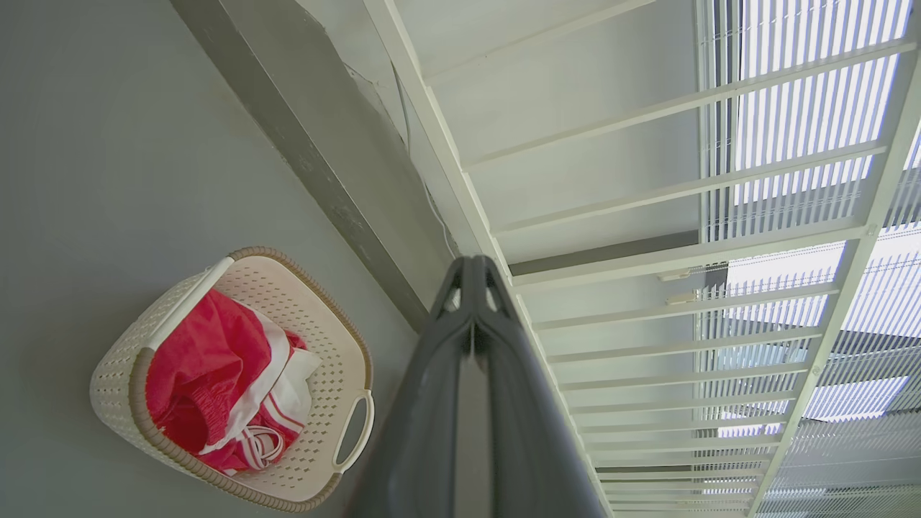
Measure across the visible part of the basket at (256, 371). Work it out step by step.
Actual size ≈ 24.6 cm
Edge pixels: (182, 471), (319, 288)
Apparent size = √((319 - 182)² + (471 - 288)²) = 229 px
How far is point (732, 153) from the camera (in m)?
0.715
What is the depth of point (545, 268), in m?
1.256
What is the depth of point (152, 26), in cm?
46.9
